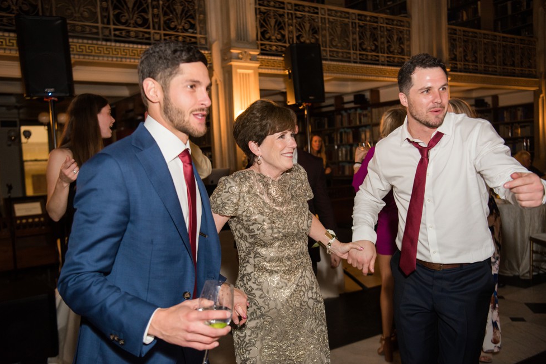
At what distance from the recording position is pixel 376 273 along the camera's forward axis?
574 cm

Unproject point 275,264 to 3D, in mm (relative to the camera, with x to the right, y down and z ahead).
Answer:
(13, 398, 2055)

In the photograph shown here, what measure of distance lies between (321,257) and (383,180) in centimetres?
245

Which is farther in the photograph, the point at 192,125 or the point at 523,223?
the point at 523,223

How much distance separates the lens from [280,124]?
7.06 ft

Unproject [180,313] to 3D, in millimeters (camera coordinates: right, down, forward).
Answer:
(-220, 312, 1017)

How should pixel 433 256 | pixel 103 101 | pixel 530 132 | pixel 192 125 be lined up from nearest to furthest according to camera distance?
1. pixel 192 125
2. pixel 433 256
3. pixel 103 101
4. pixel 530 132

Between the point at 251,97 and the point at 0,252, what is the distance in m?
4.57

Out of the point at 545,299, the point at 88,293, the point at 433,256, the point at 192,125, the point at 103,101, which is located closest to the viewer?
the point at 88,293

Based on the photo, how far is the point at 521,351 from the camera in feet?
10.9

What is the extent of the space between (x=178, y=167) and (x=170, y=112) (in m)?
0.19

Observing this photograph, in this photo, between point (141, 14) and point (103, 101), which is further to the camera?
point (141, 14)

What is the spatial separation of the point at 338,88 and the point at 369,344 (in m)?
8.11

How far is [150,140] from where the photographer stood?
4.19ft

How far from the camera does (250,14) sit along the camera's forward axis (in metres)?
7.13

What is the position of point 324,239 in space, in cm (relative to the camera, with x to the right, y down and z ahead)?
(27, 30, 224)

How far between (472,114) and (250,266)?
6.20 ft

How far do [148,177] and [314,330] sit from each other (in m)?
1.26

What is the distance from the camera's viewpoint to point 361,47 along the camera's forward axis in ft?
29.9

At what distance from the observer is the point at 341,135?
11.1m

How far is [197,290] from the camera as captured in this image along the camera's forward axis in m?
1.37

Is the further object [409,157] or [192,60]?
[409,157]

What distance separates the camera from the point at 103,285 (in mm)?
1074
